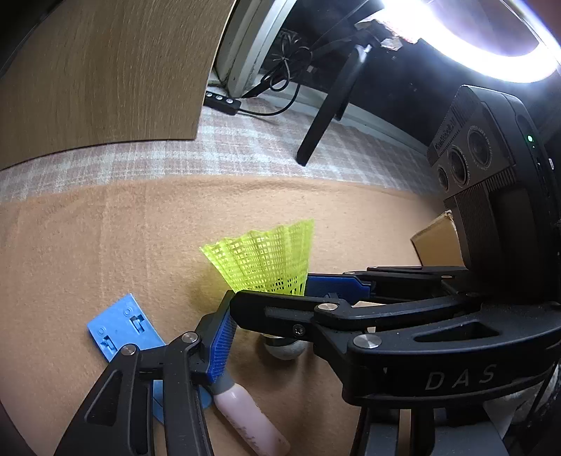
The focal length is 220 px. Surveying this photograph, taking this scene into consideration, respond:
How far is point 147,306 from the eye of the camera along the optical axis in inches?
4.15

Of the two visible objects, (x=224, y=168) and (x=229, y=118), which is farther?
(x=229, y=118)

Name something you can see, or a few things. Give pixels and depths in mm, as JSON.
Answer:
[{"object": "pink tube", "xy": [251, 421], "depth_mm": 83}, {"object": "cardboard box", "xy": [437, 242], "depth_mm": 216}]

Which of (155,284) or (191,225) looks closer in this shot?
(155,284)

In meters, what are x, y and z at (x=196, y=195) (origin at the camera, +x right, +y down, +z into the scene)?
(-0.064, -0.033, 0.152)

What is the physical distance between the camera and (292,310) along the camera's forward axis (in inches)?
3.35

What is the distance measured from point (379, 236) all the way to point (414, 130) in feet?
1.567

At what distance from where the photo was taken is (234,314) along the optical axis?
0.316 feet

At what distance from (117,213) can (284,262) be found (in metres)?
0.120

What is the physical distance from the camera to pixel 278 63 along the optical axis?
0.651ft

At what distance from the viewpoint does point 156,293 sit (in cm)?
11.2

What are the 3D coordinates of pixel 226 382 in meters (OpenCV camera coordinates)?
(-0.029, 0.076, 0.094)

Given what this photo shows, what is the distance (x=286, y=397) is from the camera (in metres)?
0.114

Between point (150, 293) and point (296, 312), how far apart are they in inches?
3.49

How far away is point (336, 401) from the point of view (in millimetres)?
123

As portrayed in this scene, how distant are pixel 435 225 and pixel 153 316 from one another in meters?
0.292

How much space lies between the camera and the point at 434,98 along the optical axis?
0.358m

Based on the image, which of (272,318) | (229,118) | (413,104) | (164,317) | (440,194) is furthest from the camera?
(440,194)
